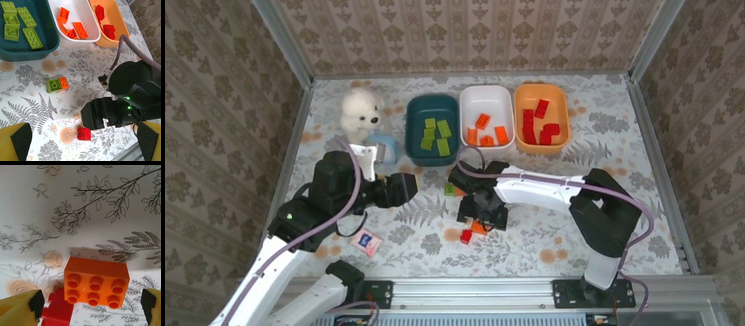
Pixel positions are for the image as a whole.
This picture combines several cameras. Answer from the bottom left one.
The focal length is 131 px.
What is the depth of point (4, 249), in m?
0.114
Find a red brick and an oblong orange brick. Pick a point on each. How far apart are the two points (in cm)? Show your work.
Red brick: pixel (58, 310), depth ≈ 10.8 cm
Oblong orange brick: pixel (96, 282), depth ≈ 9.1 cm
Difference across the image ≈ 4.2 cm
Depth difference = 10.8 - 9.1 = 1.7 cm
Straight-line distance = sqrt(difference across the image^2 + depth difference^2) = sqrt(4.2^2 + 1.7^2) = 4.5 cm
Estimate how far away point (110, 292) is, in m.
0.099
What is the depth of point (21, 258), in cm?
11.7
